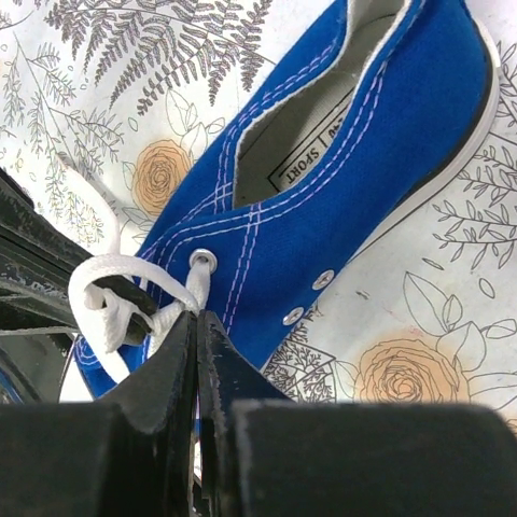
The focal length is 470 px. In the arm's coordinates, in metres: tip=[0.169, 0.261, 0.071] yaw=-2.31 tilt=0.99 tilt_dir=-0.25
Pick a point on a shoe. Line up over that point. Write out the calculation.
Shoe: at (355, 134)
Where the gripper would land: (287, 300)
Error right in the picture: about 0.049 m
Error up in the picture: about 0.053 m
Picture right, in the arm's axes = (cos(yaw), sin(yaw)) = (cos(-2.31), sin(-2.31)) = (-0.674, -0.739)
Picture up, in the arm's axes = (-sin(yaw), cos(yaw)) = (0.739, -0.674)
Move = error right * picture right + error up * picture up = 0.049 * (-0.674, -0.739) + 0.053 * (0.739, -0.674) = (0.006, -0.072) m
Target = tip + move = (0.169, 0.261) + (0.006, -0.072) = (0.175, 0.189) m
Length of the move = sqrt(0.006^2 + (-0.072)^2) = 0.072 m
Already lined up (within 0.02 m)? 0.072 >= 0.02, so no
